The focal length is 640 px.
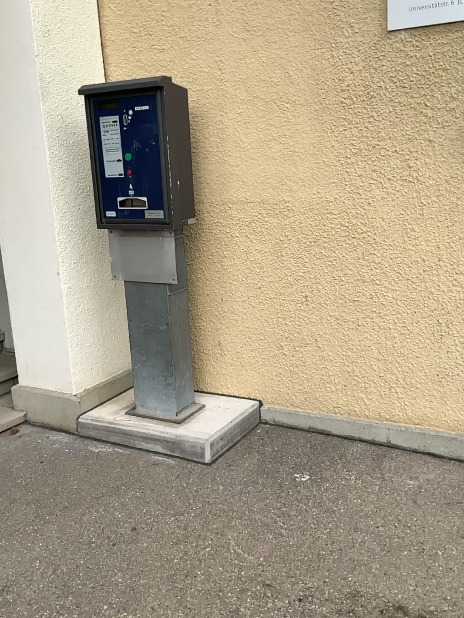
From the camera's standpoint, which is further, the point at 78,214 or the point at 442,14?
the point at 78,214

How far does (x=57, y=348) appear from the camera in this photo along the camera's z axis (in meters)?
3.38

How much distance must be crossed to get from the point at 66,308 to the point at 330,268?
4.50 feet

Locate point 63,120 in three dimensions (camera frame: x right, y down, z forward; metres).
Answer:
(-0.83, -0.93, 3.15)

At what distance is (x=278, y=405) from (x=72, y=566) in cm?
143

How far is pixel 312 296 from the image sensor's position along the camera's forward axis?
3.22m

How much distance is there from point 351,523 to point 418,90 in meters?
1.83

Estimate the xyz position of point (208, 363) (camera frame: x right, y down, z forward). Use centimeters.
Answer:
(-13, 30, 360)

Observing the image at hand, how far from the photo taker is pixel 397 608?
211cm

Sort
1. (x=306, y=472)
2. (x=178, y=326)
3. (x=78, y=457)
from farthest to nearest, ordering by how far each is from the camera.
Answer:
(x=178, y=326) → (x=78, y=457) → (x=306, y=472)

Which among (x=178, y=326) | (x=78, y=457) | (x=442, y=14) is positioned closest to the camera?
(x=442, y=14)

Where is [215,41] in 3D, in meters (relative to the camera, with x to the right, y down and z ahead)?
(-0.08, -1.31, 3.15)

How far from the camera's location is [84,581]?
229 cm

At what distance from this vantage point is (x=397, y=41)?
2.75 meters

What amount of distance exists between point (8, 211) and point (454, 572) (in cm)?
267

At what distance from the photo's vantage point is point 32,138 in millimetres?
3192

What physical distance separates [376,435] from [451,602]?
1.12m

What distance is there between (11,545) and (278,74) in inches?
92.6

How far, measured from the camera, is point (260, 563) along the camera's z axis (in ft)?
7.73

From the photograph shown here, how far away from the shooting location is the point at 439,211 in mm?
2839

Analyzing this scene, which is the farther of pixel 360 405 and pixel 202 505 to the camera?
pixel 360 405

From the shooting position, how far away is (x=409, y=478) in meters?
2.90

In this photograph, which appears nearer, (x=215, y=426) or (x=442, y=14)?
(x=442, y=14)
